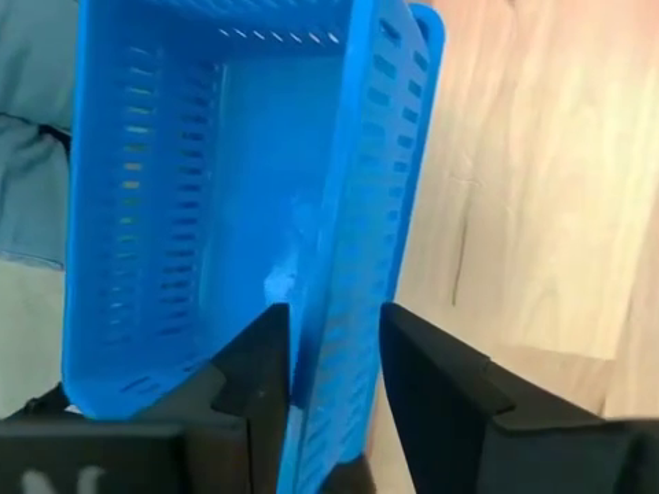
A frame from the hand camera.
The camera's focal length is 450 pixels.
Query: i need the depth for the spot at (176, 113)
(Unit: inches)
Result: 7.4
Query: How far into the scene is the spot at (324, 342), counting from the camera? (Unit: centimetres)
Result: 10.8
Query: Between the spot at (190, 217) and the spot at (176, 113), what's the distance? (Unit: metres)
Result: 0.048
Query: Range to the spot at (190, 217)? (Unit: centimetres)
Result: 20.6
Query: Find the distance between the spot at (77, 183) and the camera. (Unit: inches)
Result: 6.2
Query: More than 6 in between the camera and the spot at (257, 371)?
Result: no
